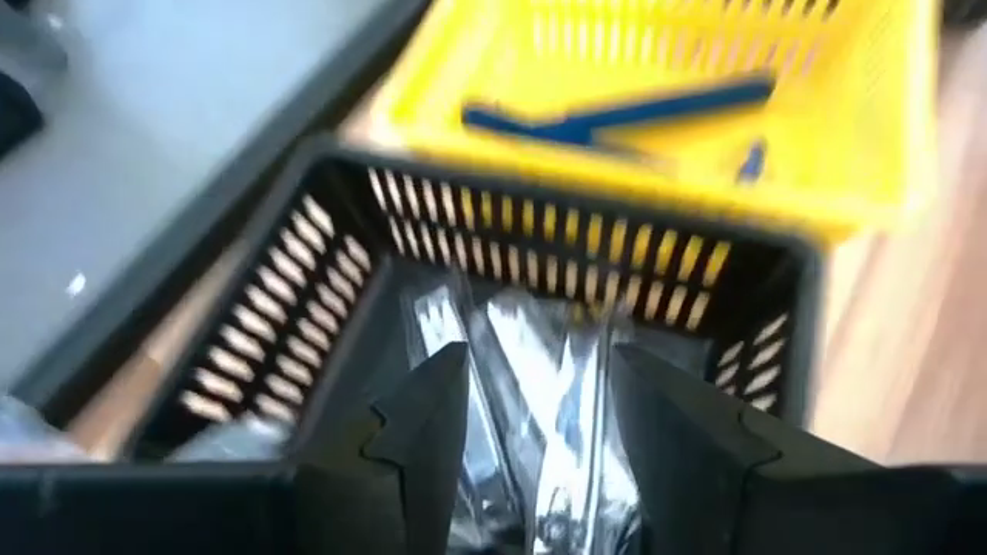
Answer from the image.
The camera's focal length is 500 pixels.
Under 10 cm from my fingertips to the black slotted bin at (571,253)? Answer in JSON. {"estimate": true}
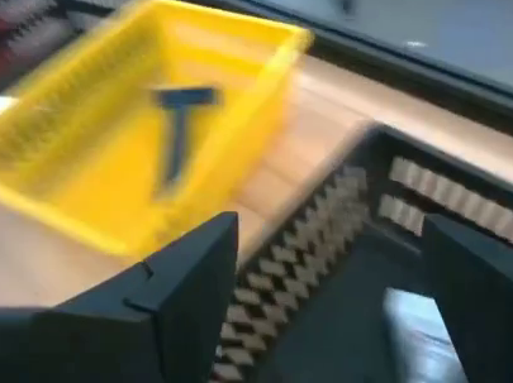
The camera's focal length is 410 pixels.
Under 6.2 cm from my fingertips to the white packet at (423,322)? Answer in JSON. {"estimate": false}
